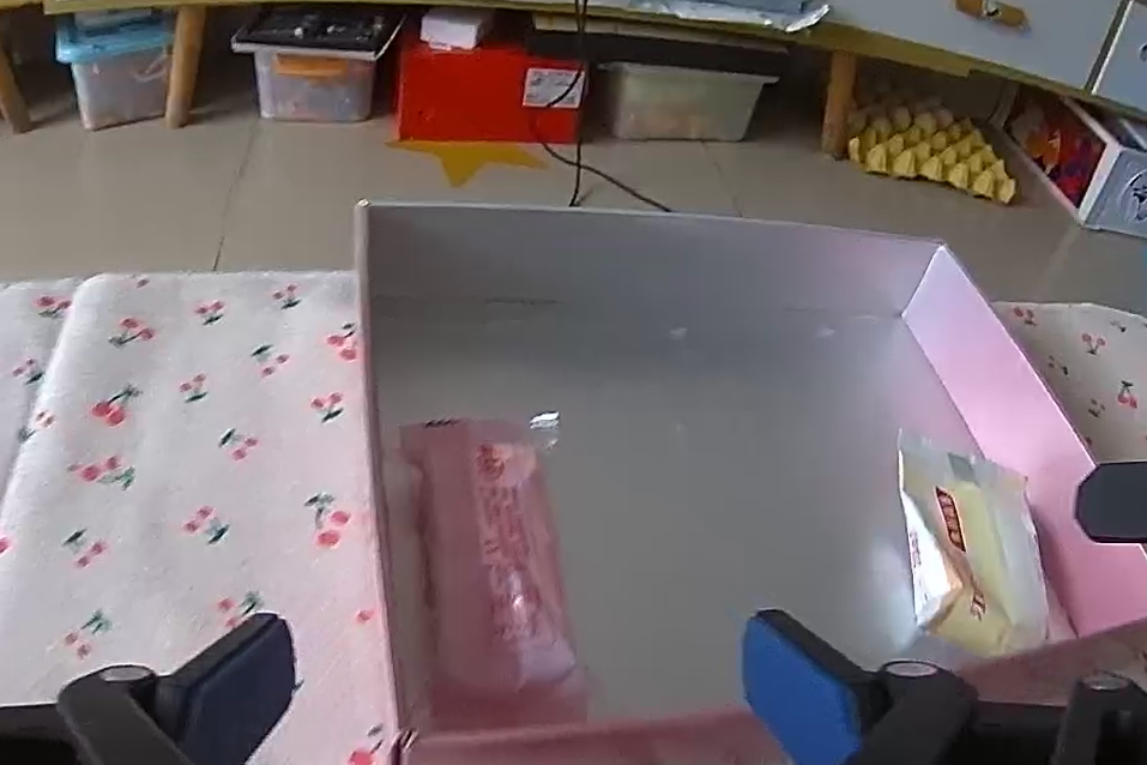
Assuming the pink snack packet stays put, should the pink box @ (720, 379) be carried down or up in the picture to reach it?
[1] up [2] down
[2]
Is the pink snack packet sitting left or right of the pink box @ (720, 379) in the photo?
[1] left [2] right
[1]
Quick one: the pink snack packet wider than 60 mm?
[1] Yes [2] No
[2]
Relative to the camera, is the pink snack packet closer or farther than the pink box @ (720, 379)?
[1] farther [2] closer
[2]
